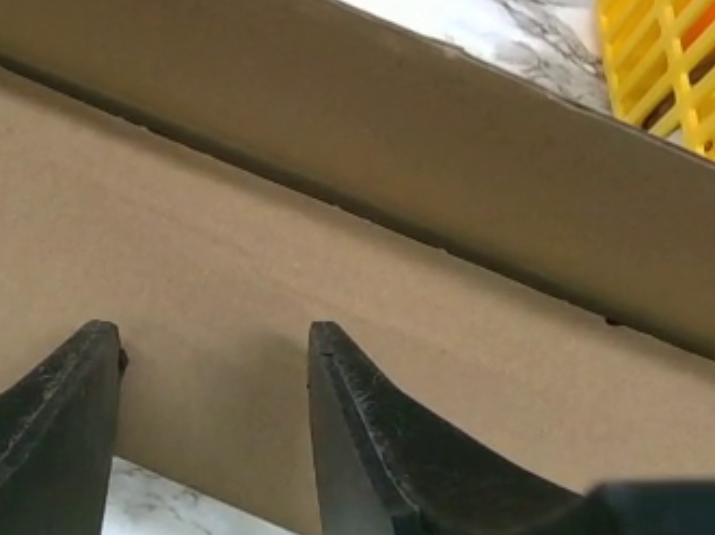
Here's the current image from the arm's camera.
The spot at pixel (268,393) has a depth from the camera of 0.154 m.
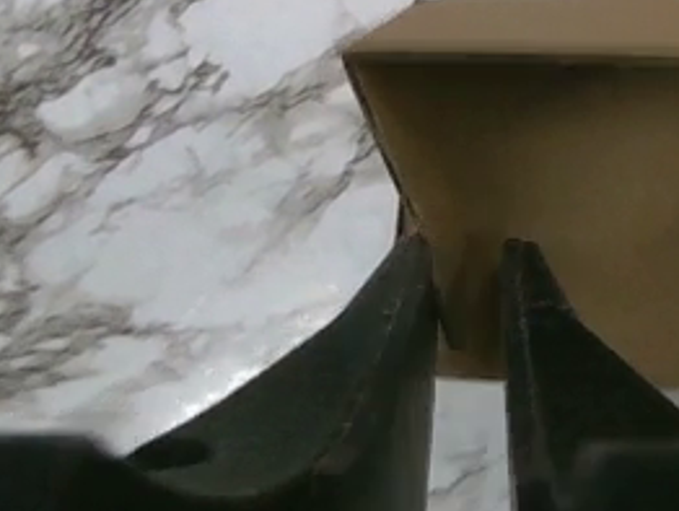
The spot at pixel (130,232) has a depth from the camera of 0.370 m.
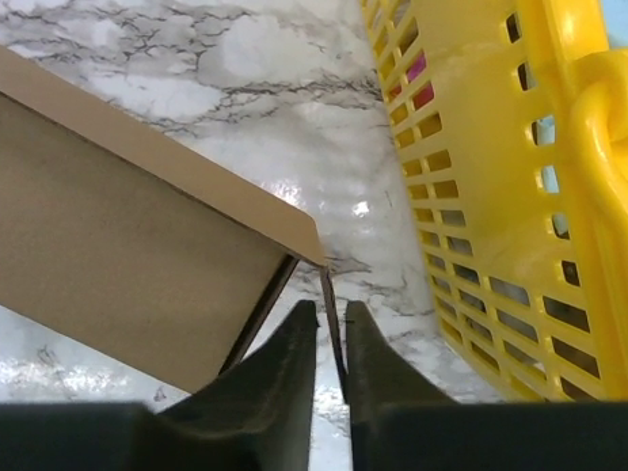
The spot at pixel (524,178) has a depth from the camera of 0.178 m.
